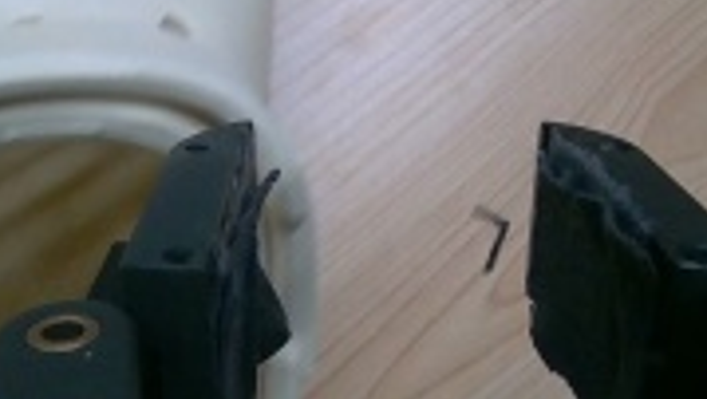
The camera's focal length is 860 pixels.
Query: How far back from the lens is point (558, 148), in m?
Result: It's 0.099 m away.
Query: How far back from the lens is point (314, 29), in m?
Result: It's 0.234 m away.
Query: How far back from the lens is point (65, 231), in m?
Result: It's 0.161 m away.
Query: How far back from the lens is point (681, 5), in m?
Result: It's 0.262 m away.
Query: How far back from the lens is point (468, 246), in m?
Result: It's 0.225 m away.
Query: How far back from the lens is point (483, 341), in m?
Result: It's 0.218 m away.
